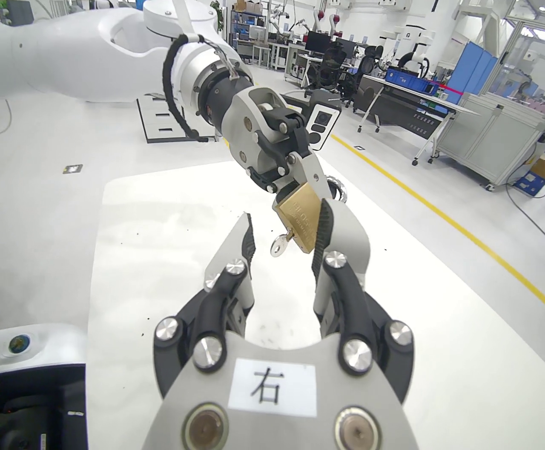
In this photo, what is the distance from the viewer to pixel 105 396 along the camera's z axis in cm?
20.3

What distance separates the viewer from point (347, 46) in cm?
424.5

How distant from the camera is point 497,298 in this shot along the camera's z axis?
1190mm

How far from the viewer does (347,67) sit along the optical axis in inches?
176.54

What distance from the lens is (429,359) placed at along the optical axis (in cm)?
26.4

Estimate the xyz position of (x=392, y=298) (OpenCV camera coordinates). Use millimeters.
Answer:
(192, 136, 329)

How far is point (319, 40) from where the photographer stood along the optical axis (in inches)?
169.25

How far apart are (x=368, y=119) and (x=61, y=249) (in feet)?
15.329

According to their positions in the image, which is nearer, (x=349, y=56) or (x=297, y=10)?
(x=349, y=56)

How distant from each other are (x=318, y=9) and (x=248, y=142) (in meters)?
7.530

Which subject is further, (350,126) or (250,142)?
(350,126)

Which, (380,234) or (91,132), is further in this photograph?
(91,132)

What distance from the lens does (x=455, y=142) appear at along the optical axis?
2.587 metres

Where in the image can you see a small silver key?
[280,246]

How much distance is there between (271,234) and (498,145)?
325.2 centimetres

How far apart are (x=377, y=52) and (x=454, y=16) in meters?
2.907

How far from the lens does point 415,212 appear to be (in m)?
1.811

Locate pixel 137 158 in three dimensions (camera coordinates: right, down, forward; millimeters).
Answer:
(-1355, -560, 1927)

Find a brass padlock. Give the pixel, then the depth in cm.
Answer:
(300, 218), 17.1 cm
